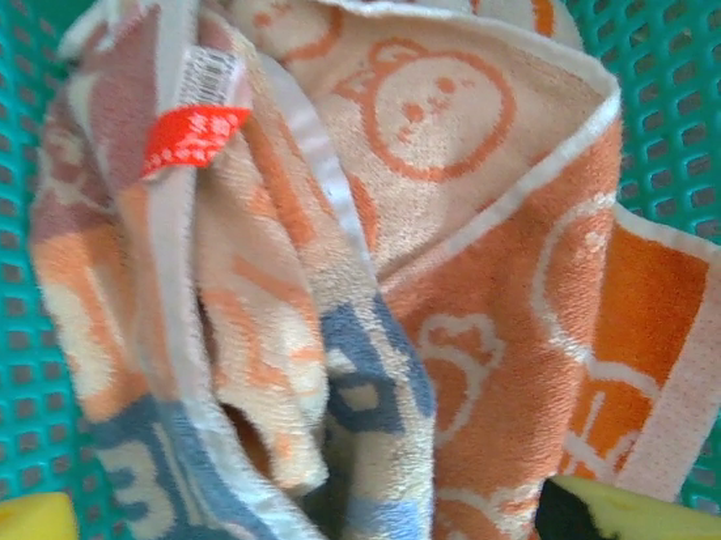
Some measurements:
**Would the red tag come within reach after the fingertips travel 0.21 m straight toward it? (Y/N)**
Y

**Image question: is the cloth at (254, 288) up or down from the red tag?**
down

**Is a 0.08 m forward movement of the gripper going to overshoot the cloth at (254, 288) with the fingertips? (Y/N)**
Y

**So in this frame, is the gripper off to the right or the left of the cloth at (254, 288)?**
right

